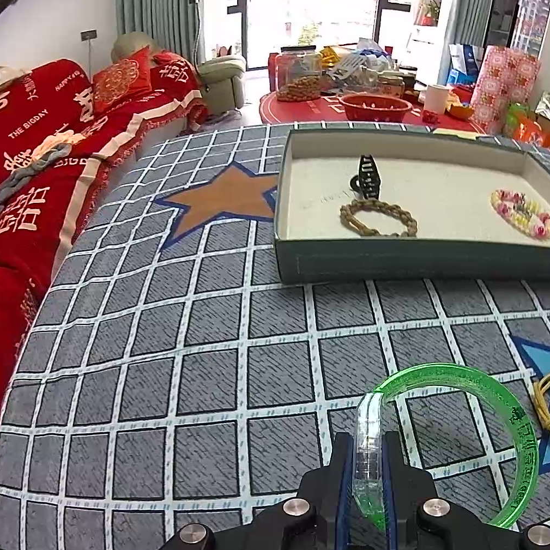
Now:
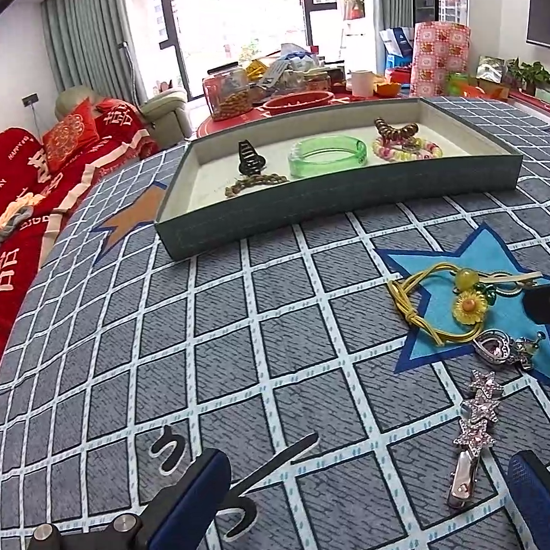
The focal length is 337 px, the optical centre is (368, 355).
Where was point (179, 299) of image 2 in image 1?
[297, 340]
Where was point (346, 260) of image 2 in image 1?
[485, 342]
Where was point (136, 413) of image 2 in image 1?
[252, 482]
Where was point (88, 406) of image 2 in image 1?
[172, 452]
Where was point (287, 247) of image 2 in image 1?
[423, 308]
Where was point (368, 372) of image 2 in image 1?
[511, 473]
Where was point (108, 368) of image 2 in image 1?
[200, 408]
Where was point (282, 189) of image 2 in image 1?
[427, 245]
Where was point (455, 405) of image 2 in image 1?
out of view
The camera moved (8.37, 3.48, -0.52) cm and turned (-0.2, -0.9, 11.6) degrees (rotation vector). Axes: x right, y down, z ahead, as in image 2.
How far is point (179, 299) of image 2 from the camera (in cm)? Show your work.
Match in image 1: (297, 340)
Lens distortion: too large to triangulate
Depth ~ 18.9 cm
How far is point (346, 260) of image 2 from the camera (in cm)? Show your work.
Match in image 1: (485, 342)
Lens distortion: small
Without the rotation = (485, 342) rotated by (0.2, 0.9, -11.6) degrees = (486, 317)
Parallax in x = 486 - 346 = 140 px
Pixels from centre = 486 - 368 = 118 px
Depth = (focal length * move right - pixels from centre * move ahead) / parallax = (337 * 8.37 - 118 * (-0.52)) / 140 = (2820.69 - (-61.36)) / 140 = 2882.05 / 140 = 20.6 cm
